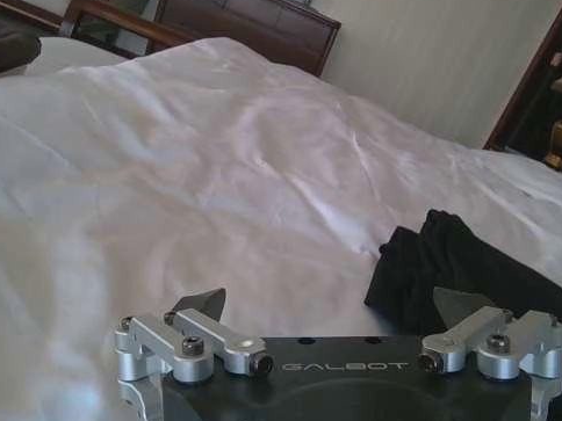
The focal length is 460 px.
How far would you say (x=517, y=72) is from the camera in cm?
343.0

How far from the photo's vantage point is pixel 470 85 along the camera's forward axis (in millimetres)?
3482

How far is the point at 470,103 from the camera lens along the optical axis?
3536 millimetres

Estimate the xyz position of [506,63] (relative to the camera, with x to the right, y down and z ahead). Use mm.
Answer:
(1751, -1143, 3407)

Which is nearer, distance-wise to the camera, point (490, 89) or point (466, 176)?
point (466, 176)

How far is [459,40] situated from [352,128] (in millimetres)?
2895

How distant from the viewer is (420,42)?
11.076ft

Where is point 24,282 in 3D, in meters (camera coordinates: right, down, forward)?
(-0.132, 0.037, 0.244)

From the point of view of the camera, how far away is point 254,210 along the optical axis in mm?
458

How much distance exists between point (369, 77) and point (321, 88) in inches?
89.61

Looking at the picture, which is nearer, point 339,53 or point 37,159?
point 37,159

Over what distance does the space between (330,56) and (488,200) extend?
276.9cm

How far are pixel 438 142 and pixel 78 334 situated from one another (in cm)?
148.9

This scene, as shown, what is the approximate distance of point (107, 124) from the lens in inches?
17.55

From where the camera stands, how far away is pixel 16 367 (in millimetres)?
202

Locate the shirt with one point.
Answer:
(490,291)

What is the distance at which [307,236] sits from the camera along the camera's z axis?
0.447 m

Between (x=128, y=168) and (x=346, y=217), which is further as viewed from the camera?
(x=346, y=217)
